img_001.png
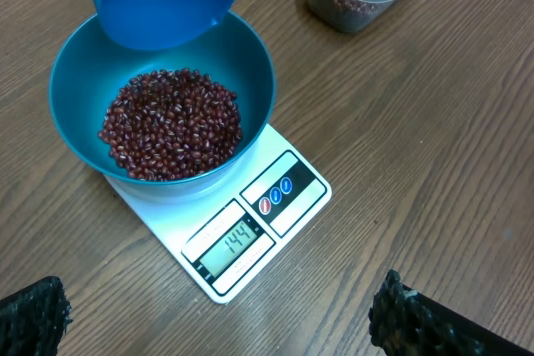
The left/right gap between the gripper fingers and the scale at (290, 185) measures 6.1 cm right.
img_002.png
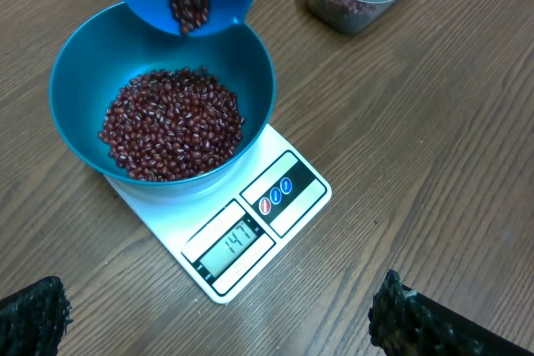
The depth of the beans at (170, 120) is 27.7 cm.
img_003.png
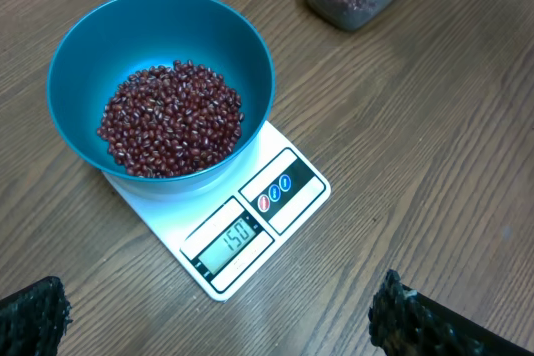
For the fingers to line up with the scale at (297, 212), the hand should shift 6.6 cm right.
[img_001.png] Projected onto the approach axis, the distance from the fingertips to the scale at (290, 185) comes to 20.4 cm.
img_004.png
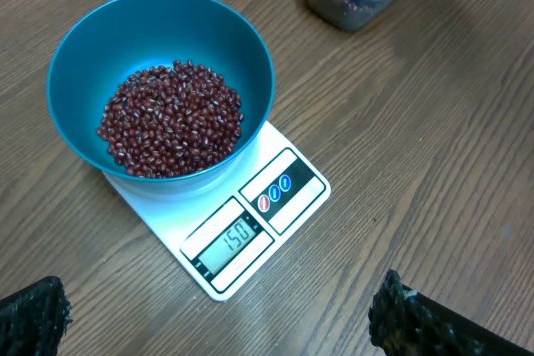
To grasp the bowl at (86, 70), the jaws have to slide left.
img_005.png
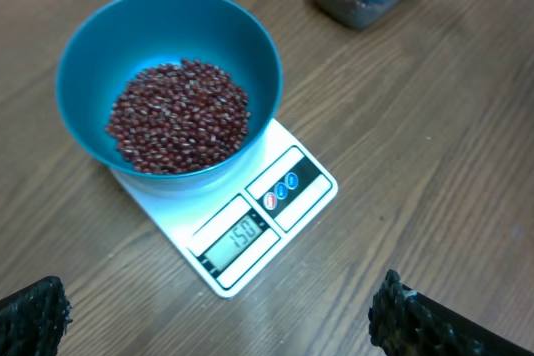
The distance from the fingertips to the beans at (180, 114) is 20.8 cm.
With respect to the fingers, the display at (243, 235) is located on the right.
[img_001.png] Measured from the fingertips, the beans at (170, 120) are 20.7 cm away.
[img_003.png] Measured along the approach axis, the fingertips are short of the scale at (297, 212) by 18.8 cm.
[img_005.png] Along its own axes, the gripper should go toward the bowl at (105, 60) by 10.5 cm left and 4.3 cm up.
